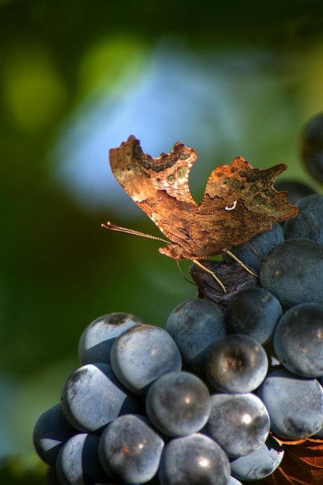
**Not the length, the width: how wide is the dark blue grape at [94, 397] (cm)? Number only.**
1.3

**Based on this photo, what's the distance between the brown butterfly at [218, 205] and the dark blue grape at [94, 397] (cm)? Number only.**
4.6

